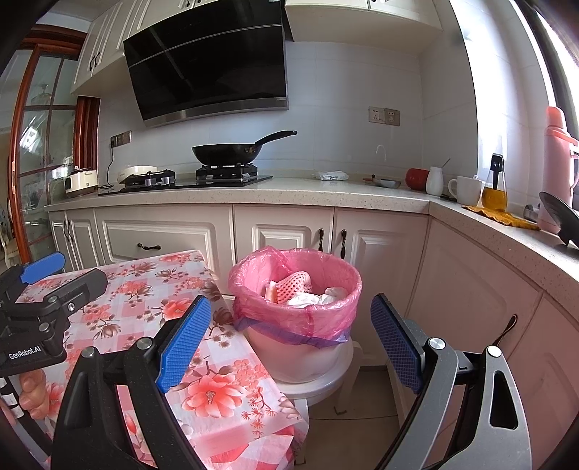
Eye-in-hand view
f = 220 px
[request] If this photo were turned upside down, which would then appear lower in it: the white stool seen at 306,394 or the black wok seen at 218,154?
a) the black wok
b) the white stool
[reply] a
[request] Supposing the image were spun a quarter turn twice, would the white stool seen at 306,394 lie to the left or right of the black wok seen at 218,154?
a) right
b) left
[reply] b
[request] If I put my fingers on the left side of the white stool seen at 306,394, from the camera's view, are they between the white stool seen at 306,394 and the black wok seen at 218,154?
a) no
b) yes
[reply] b
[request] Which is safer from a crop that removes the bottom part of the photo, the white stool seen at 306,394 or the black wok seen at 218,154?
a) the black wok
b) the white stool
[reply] a
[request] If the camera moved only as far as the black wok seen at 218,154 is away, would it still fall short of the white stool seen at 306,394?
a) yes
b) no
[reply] b
